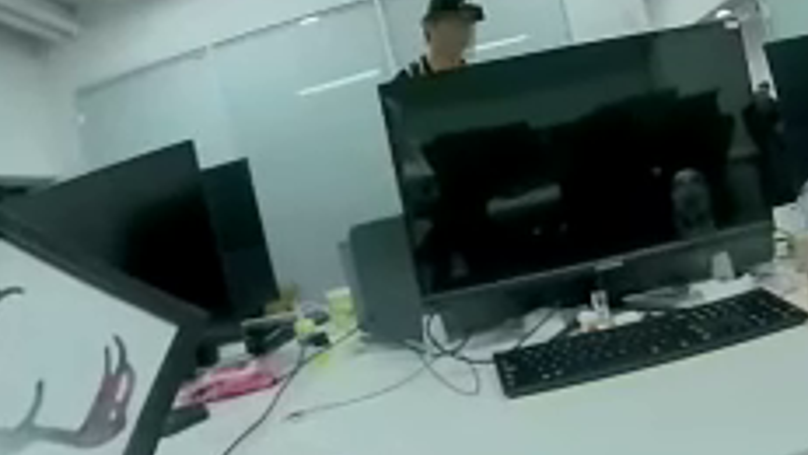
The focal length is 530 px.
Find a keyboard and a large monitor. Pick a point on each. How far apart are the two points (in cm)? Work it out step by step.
Keyboard: at (648, 341), depth ≈ 65.1 cm
Large monitor: at (571, 162), depth ≈ 77.5 cm
Gap in the image plane ≈ 25.8 cm
Depth gap = 77.5 − 65.1 = 12.4 cm
Straight-line distance = √(gap in the image plane² + depth gap²) = √(25.8² + 12.4²) = 28.6 cm
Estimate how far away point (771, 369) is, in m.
0.510
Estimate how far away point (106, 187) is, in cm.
90.2
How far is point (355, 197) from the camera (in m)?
3.279
